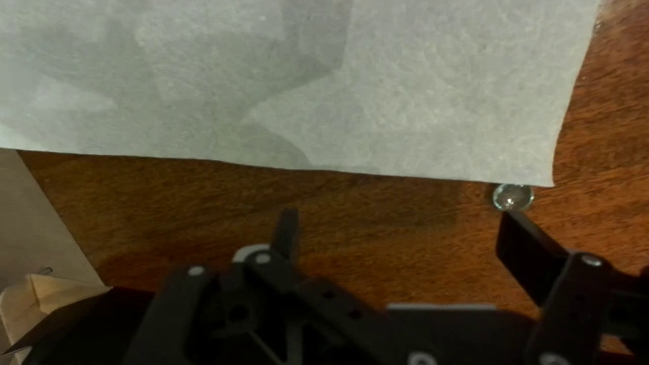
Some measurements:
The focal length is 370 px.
**Question:** distance camera the surface at (385, 104)
A rough figure will do.
**Answer:** 7 inches

**Question:** Distance of the surface at (561, 33) from the lens? A rough figure will do.
**Answer:** 6 inches

**Question:** Find the distance between the surface at (385, 104) and the surface at (148, 29). A rough figure will do.
**Answer:** 5 inches

